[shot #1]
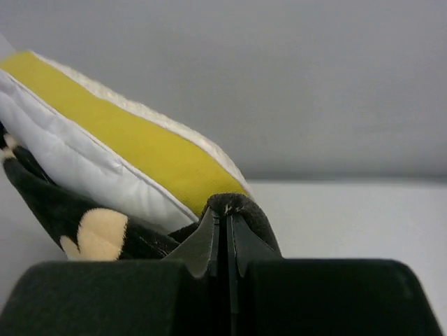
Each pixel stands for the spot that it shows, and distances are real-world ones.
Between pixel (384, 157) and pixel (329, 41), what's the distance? About 14.1 inches.
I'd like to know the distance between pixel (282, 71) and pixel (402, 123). About 12.1 inches.
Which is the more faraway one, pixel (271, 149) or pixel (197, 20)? Pixel (271, 149).
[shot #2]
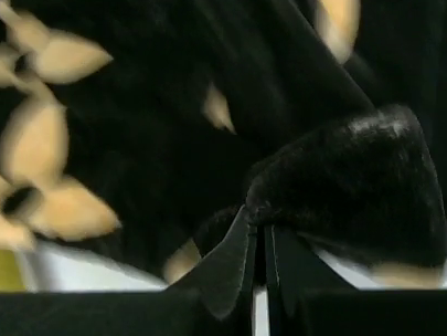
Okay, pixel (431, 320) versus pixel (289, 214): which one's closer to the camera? Pixel (431, 320).
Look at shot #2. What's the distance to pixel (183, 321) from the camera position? About 1.4 inches.
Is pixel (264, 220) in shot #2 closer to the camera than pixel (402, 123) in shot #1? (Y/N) Y.
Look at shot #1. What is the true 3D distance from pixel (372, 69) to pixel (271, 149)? About 12.9 inches.
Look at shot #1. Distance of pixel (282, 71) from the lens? About 23.9 inches.
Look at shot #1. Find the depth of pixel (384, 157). About 28.3 inches.
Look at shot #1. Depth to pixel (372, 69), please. About 21.9 inches.
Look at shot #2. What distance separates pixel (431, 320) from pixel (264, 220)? About 3.8 inches.
